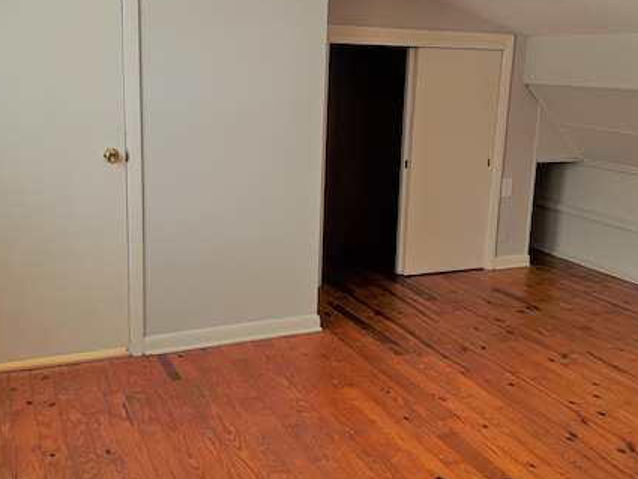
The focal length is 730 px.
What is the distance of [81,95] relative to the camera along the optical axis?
3155mm

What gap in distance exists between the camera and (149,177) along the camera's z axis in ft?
11.0

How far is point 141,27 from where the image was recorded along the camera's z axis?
3177mm

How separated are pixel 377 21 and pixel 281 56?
110 centimetres

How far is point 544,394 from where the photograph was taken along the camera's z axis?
3216 mm

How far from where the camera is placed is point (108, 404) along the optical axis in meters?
3.02

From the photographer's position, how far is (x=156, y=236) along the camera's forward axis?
11.3 ft

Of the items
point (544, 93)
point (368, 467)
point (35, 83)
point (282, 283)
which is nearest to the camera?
point (368, 467)

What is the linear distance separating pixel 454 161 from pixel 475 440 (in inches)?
95.3

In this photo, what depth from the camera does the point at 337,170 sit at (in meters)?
5.34

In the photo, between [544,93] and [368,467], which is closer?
[368,467]

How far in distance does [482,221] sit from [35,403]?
3.16 metres

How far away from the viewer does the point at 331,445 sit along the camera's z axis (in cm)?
275

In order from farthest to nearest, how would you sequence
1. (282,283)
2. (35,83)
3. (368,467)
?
(282,283)
(35,83)
(368,467)

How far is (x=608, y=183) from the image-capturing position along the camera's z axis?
5.06m

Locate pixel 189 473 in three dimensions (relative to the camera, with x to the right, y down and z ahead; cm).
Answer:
(-44, 81, 254)

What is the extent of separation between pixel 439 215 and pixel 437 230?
10cm

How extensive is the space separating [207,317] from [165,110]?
40.7 inches

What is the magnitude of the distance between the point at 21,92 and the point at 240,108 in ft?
3.17

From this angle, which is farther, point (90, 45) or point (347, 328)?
point (347, 328)

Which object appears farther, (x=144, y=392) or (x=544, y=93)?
(x=544, y=93)

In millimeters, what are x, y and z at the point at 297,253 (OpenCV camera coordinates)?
(-108, 69, 3771)

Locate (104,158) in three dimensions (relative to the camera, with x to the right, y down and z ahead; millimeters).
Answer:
(-958, -362, 3254)
